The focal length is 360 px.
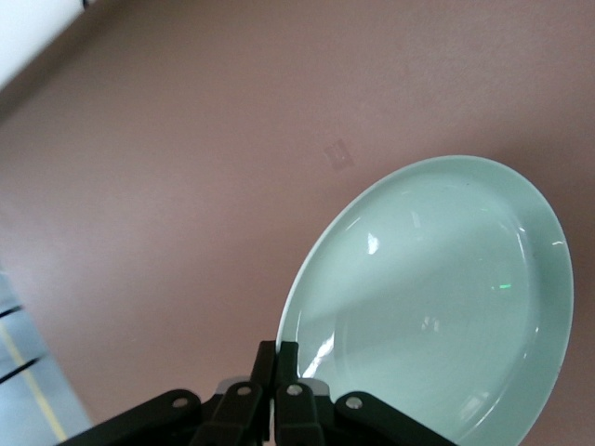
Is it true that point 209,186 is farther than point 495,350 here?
Yes

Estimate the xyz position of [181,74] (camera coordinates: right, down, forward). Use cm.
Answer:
(-13.3, -17.1, 40.2)

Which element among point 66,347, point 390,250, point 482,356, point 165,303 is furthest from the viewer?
point 66,347

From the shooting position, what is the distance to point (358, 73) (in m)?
0.34

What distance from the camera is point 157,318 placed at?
54.3 centimetres

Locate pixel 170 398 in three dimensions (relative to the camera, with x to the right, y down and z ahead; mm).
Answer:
(-40, 53, 110)

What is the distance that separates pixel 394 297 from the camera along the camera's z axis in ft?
0.56

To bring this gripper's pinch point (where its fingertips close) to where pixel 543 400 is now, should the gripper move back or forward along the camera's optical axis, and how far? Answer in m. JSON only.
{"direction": "forward", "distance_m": 0.019}

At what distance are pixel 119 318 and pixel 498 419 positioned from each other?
558 millimetres

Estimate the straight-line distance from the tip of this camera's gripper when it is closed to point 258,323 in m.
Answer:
0.32

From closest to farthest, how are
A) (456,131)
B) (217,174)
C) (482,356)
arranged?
(482,356) < (456,131) < (217,174)

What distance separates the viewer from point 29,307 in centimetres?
66.7

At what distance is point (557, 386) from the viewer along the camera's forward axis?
354mm

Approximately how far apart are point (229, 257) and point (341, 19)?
0.29 meters

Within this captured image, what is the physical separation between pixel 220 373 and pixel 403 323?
42.7cm

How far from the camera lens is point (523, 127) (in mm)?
300

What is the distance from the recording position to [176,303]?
1.702 ft

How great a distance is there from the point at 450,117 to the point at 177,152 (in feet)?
1.01

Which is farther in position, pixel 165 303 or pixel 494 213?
pixel 165 303

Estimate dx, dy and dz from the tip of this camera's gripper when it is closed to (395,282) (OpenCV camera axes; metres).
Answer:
(0.055, -0.037, 0.004)

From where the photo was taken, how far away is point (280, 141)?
0.38 m

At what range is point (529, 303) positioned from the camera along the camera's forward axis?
191 mm

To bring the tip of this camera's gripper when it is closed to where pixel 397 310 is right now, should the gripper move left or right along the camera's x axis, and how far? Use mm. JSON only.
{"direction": "right", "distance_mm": 57}

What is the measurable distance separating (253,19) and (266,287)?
0.30 meters

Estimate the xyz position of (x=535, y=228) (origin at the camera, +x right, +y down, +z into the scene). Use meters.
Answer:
(0.116, 0.001, 0.177)

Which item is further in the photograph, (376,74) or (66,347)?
(66,347)

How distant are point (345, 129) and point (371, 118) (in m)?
0.03
